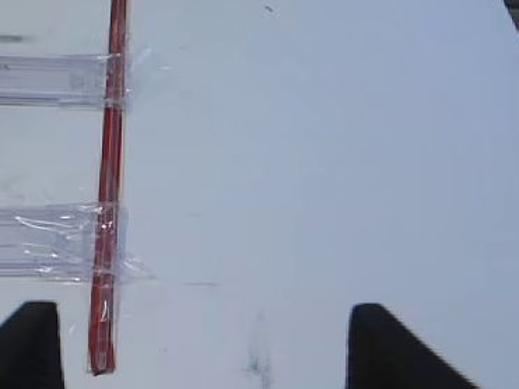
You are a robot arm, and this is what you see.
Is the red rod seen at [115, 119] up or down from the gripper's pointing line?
Move down.
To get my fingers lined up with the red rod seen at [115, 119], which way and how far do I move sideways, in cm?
Best guess: 4.6cm to the left.
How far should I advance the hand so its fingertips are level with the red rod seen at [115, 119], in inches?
9.5in ahead.
